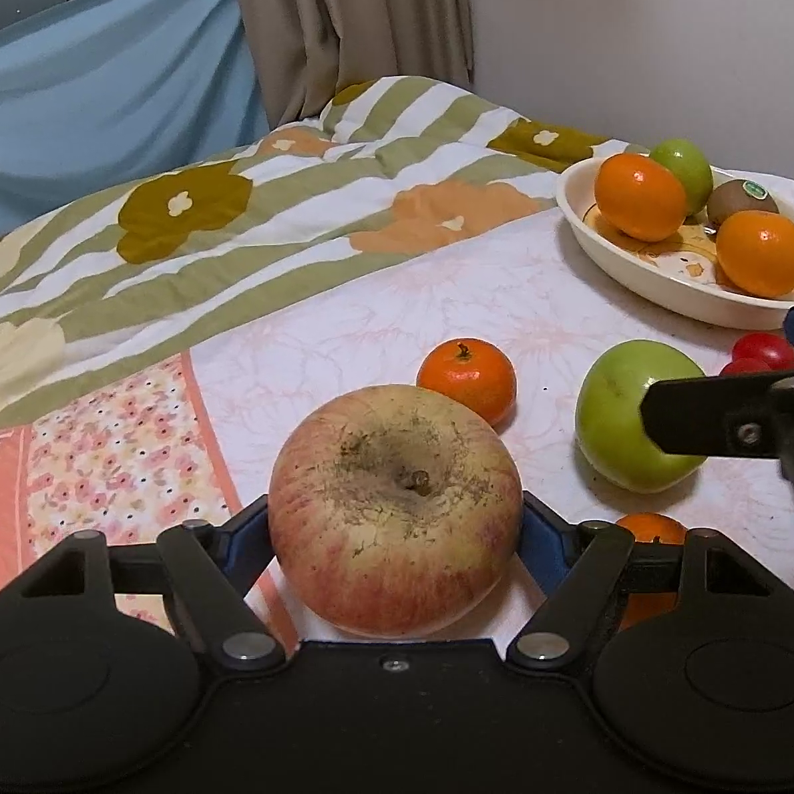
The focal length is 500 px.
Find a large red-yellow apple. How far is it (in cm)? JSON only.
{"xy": [395, 507], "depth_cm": 11.0}
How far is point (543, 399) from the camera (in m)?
0.208
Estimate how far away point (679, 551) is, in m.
0.087
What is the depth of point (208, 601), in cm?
7.2
